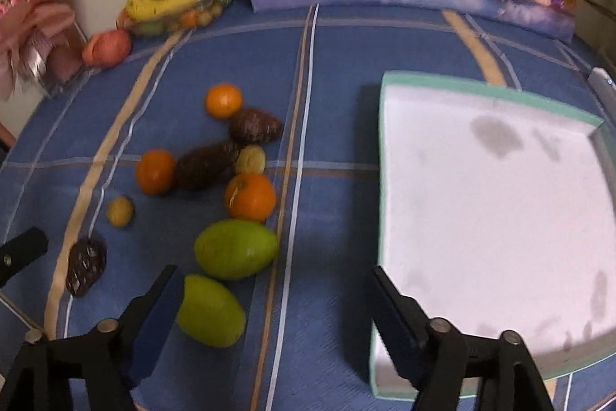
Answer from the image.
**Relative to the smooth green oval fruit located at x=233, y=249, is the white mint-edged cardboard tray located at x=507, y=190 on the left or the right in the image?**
right

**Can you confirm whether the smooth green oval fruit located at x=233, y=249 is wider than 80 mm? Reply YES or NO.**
NO

